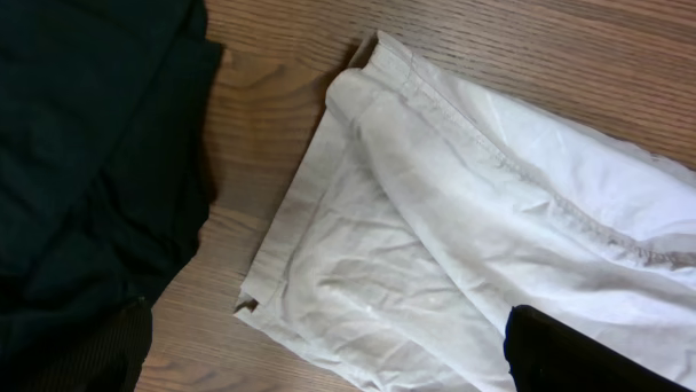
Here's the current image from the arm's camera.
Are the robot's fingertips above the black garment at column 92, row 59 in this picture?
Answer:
No
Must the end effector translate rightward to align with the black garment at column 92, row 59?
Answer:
No
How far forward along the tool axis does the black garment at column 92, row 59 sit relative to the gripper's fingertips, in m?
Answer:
0.194 metres
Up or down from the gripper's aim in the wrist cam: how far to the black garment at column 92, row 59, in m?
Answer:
0.040 metres up
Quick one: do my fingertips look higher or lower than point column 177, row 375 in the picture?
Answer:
Higher
